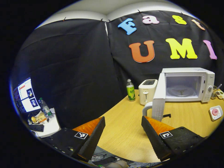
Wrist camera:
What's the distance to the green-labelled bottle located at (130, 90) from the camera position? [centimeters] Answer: 56.0 cm
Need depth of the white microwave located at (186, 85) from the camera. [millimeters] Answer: 395 mm
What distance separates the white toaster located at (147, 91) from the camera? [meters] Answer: 0.433 m
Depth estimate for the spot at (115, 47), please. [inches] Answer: 33.8 in
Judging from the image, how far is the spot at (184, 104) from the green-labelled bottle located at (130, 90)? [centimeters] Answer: 43.3 cm
